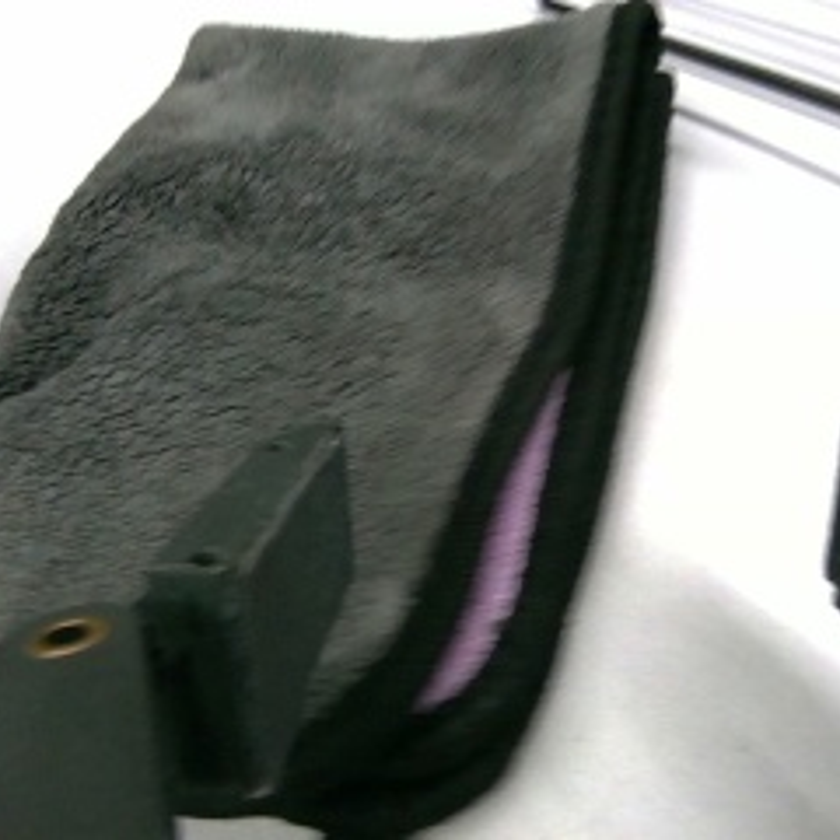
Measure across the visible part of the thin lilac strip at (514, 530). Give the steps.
Real size ≈ 5.9 cm
Endpoints: (448, 698), (566, 402)
Apparent size = sqrt((566 - 448)^2 + (698 - 402)^2) = 319 px
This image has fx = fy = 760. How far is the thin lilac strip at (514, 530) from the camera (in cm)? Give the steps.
Depth = focal length * real size / apparent size = 760 * 5.9 / 319 = 14.1 cm
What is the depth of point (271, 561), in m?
0.071
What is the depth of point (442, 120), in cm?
19.7
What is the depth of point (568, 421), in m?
0.150
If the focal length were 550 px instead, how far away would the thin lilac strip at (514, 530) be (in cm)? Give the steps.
Depth = focal length * real size / apparent size = 550 * 5.9 / 319 = 10.2 cm
